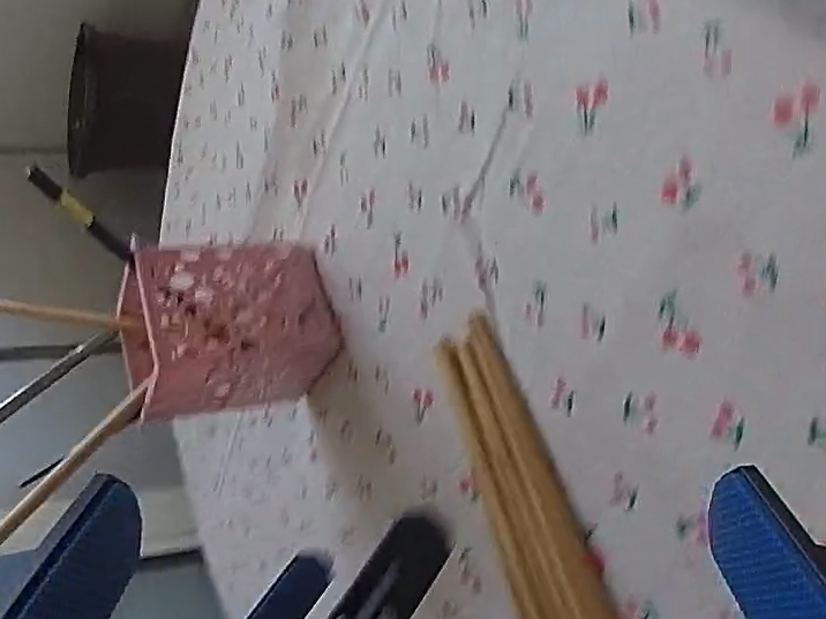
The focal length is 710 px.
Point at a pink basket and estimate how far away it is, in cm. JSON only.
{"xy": [242, 326], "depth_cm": 34.7}
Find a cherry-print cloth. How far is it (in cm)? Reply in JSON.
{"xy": [736, 223], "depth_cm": 18.0}
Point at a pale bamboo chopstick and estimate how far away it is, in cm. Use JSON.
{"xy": [127, 409], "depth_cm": 34.0}
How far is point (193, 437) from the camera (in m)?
0.633
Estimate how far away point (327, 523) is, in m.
0.400
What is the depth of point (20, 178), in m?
1.164
